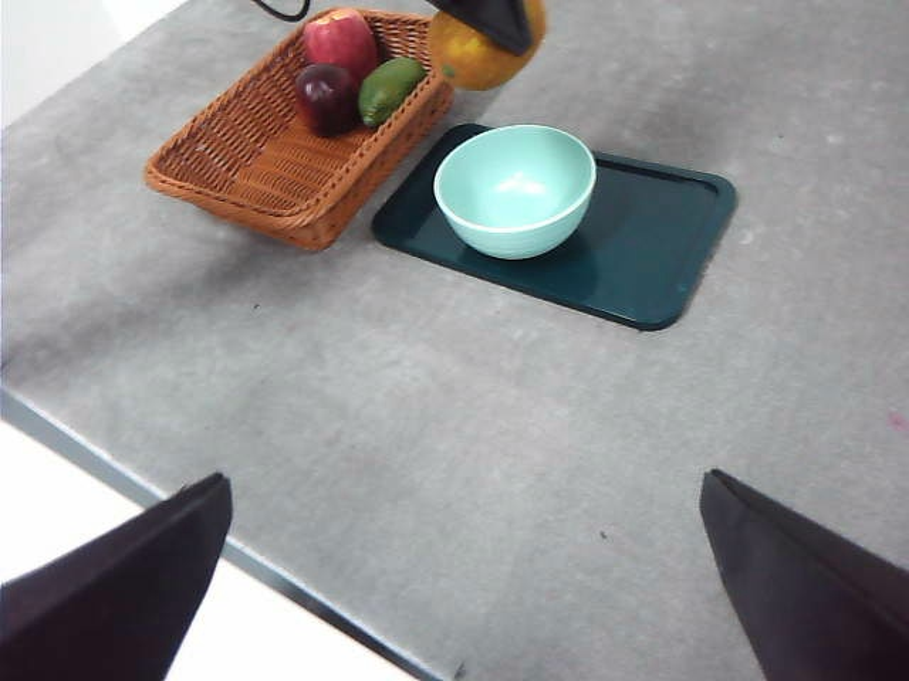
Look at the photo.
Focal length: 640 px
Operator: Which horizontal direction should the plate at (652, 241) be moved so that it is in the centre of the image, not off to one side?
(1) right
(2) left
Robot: (2) left
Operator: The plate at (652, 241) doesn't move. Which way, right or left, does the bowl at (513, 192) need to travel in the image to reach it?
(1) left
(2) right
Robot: (2) right
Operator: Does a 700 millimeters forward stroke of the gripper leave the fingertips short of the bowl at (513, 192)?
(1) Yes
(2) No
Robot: (2) No
